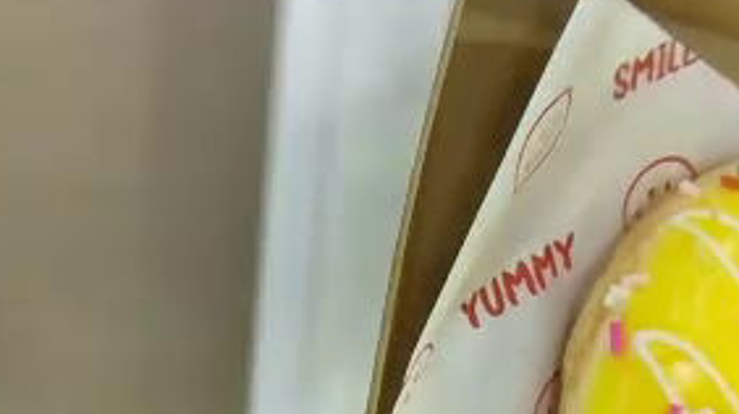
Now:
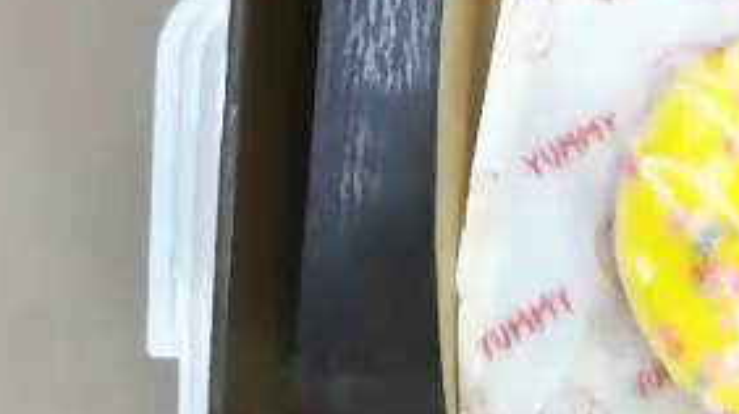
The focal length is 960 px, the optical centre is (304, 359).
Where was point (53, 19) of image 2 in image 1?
out of view
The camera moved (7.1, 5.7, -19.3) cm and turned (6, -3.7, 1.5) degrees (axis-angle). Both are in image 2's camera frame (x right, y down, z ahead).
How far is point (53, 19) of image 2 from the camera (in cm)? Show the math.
In image 1: out of view, so can't triangulate
Depth: about 42.4 cm
